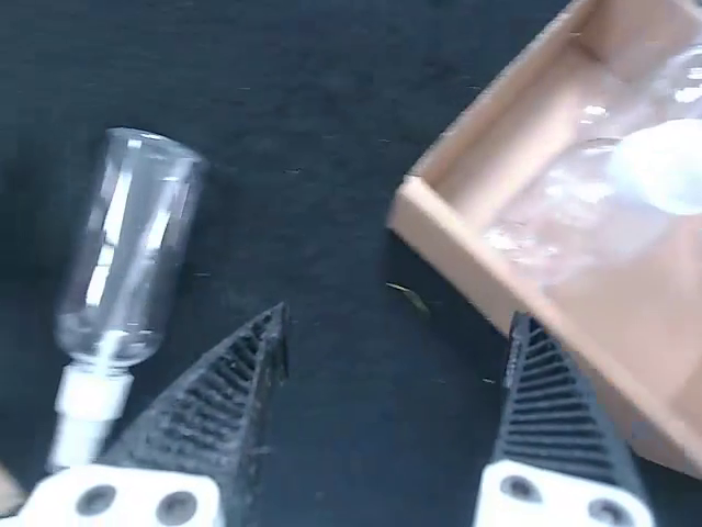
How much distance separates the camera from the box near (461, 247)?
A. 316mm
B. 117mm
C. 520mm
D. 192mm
D.
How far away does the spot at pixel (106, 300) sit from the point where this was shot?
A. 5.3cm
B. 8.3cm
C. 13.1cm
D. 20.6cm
D.
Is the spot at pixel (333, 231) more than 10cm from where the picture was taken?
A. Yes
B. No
A.
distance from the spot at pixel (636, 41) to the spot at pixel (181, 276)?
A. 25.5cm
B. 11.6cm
A.
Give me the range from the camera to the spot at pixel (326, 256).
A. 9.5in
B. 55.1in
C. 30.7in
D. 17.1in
A.
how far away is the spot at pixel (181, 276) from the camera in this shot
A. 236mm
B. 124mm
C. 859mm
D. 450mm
A.
